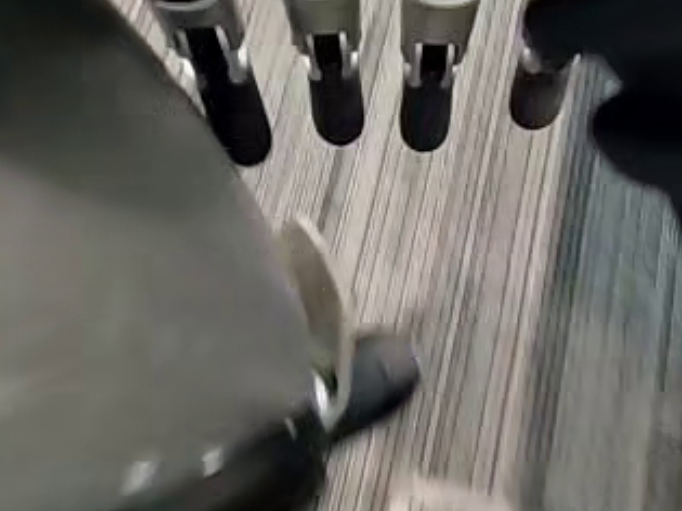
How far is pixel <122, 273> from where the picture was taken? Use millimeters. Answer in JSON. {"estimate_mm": 108}
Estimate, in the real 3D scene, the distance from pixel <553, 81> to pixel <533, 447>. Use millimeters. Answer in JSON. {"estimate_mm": 398}
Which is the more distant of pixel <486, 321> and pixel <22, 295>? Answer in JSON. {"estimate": "pixel <486, 321>"}
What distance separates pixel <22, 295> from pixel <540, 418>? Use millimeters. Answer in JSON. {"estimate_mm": 466}
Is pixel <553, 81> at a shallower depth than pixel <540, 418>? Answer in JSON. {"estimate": true}
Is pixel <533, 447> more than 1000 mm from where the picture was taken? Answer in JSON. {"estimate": false}
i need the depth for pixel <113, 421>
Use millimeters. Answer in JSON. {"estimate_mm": 130}
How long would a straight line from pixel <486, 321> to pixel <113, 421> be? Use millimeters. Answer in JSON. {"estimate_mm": 416}
